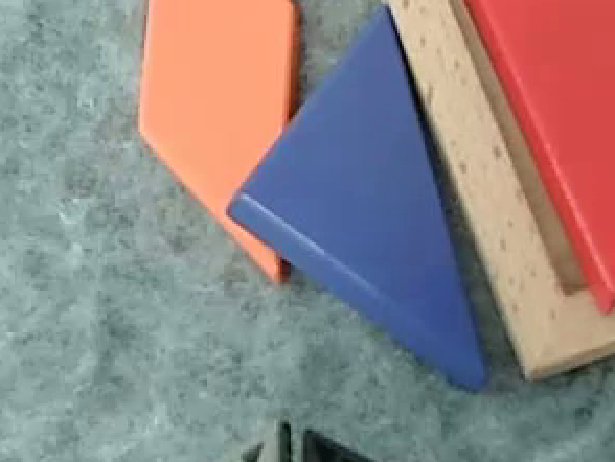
quick q: the smooth blue triangle at (358, 208) under 300 mm from the cam?
(A) Yes
(B) No
Answer: (A)
In this image, is pixel (279, 224) over 290 mm away from the camera?
(A) No
(B) Yes
Answer: (A)
What distance is there between the smooth blue triangle at (358, 208) and pixel (141, 80)?
(A) 42 mm
(B) 67 mm
Answer: (A)
Measure the straight-line distance from pixel (51, 414) to pixel (574, 373).
(A) 77 mm
(B) 115 mm
(C) 172 mm
Answer: (A)
Pixel (155, 396) to pixel (279, 224), how far?
(A) 56 mm
(B) 31 mm
(C) 102 mm
Answer: (B)
